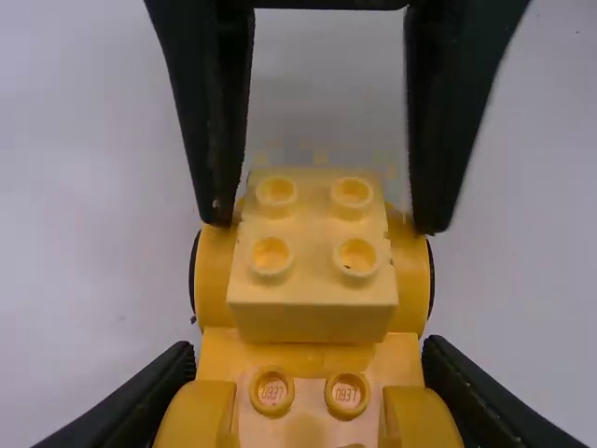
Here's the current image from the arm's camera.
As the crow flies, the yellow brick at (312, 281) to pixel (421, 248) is 31 millimetres.
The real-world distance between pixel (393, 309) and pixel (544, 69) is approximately 181 millimetres.
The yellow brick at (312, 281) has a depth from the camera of 72 millimetres.
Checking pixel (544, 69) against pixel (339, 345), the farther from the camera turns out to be pixel (544, 69).
